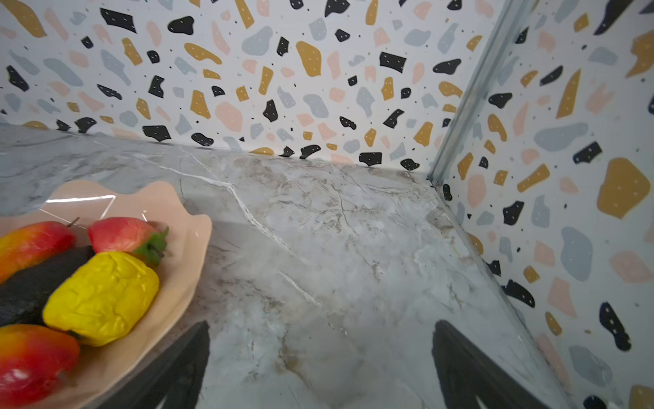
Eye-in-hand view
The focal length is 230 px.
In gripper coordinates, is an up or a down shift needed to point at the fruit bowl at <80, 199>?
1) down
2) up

1

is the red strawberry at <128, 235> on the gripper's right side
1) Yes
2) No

2

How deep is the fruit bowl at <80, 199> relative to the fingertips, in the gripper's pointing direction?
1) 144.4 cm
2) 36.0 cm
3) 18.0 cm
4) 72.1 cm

3

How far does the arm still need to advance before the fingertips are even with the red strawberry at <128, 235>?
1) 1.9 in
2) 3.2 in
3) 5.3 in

3

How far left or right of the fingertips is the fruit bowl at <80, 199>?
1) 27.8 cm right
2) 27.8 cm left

2

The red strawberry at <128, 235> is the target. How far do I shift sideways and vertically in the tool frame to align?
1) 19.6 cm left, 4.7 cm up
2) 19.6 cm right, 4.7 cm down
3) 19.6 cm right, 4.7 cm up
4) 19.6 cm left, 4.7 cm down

4

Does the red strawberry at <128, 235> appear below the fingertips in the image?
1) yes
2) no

2

